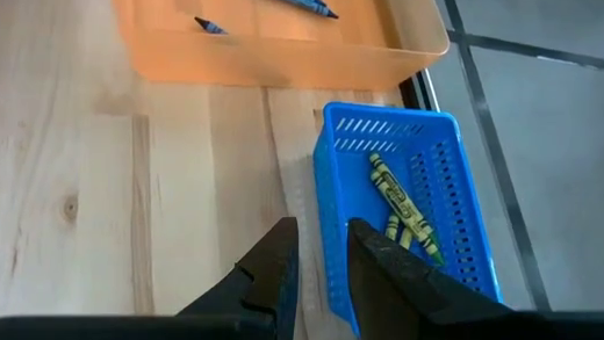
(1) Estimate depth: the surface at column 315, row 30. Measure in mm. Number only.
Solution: 356
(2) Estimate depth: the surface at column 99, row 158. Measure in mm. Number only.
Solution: 251
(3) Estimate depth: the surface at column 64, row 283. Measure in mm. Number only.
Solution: 219
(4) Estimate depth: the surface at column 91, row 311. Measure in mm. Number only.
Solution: 218
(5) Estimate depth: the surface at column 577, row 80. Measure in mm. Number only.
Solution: 2010
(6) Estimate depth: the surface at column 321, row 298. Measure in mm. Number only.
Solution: 269
